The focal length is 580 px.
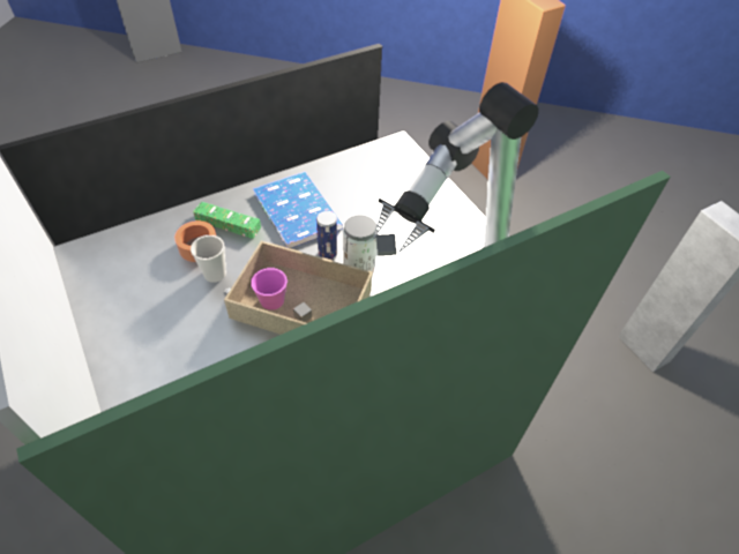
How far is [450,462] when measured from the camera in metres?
1.727

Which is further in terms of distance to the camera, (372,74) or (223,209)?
(372,74)

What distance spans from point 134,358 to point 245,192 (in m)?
0.592

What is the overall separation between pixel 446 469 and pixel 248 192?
1.022m

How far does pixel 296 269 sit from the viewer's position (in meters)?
1.503

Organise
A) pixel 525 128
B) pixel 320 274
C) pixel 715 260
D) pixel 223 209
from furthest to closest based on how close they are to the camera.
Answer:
pixel 715 260, pixel 223 209, pixel 320 274, pixel 525 128

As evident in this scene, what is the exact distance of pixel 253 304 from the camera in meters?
1.431

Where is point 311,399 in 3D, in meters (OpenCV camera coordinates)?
(-0.099, 0.207, 0.974)

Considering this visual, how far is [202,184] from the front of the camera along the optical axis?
1.860 metres

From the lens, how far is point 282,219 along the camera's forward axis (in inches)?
62.64

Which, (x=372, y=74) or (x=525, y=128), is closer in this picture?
(x=525, y=128)

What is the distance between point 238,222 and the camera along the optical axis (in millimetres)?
1561

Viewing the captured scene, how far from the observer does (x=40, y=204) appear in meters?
1.628

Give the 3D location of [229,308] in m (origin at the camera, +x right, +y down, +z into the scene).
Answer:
(-0.334, 0.075, 1.370)

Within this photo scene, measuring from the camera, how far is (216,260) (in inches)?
55.29

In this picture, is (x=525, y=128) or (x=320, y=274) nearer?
(x=525, y=128)

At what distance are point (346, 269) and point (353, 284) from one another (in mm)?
55

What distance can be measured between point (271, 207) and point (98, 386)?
644 mm

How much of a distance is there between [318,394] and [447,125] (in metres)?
0.564

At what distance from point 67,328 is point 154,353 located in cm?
19.0

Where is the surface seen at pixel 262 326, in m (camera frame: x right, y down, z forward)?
(-0.256, 0.117, 1.380)

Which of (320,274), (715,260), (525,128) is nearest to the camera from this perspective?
(525,128)

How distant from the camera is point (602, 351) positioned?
2.387 metres
